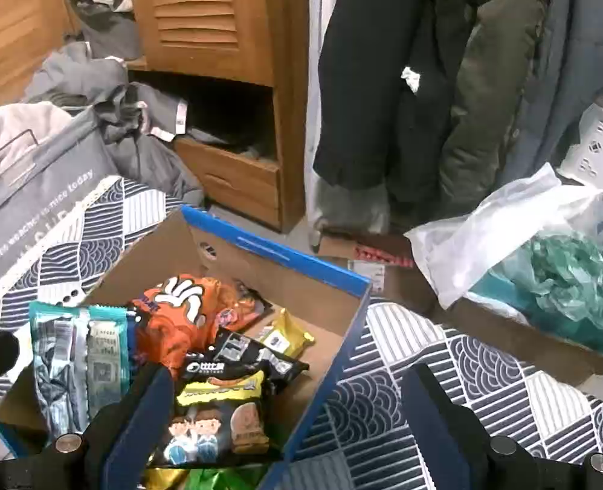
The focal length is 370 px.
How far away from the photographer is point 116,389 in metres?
0.236

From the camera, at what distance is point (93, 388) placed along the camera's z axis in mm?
228

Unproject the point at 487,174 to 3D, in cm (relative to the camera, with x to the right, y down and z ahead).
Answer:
(25.6, -10.1, 46.4)

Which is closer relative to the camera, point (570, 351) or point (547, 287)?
point (547, 287)

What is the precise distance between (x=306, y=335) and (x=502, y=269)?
0.272 metres

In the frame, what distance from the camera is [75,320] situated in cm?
23.6

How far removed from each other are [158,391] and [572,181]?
74.5 centimetres

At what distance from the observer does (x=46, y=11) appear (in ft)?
2.434

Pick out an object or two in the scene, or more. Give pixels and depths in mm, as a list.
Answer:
- black cartoon pack [216,417]: 215 mm
- orange bag [182,315]: 312 mm
- navy patterned cloth [369,402]: 337 mm

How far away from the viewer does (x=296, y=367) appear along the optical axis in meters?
0.282

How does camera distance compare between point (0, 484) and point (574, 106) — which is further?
point (574, 106)

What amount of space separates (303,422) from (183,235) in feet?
0.824

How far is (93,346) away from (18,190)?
40.1 centimetres

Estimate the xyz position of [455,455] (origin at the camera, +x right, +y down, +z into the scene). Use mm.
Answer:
(37, 48, 72)

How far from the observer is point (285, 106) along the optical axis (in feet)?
2.369

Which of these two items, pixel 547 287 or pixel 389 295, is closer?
pixel 547 287

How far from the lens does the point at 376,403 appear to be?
33.3 cm

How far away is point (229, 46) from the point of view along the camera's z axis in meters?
0.646
